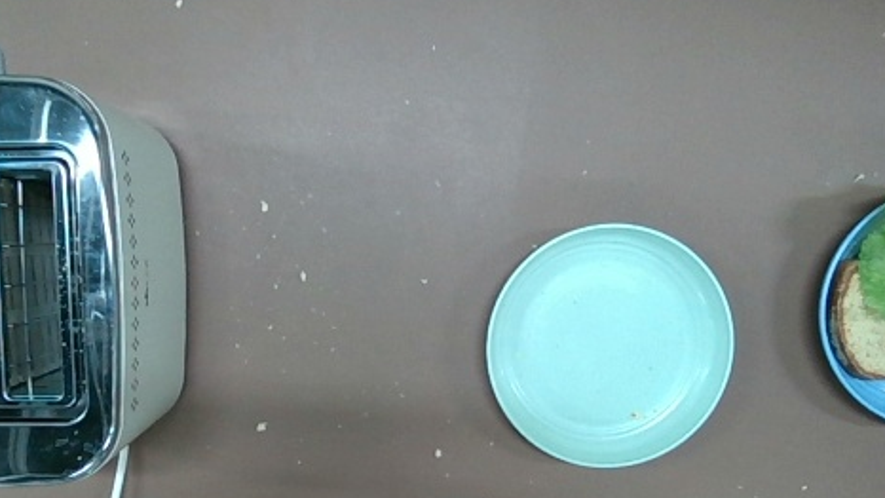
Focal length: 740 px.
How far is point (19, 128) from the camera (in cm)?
42.2
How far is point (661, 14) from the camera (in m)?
0.580
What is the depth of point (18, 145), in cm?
42.4
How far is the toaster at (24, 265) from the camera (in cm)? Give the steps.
Real span ≈ 24.2 cm
Opposite edges: (14, 74), (37, 482)
Span in the image = sqrt((37 - 14)^2 + (482 - 74)^2) = 409 px
Distance = focal length * real span / span in the image = 740 * 24.2 / 409 = 43.8 cm
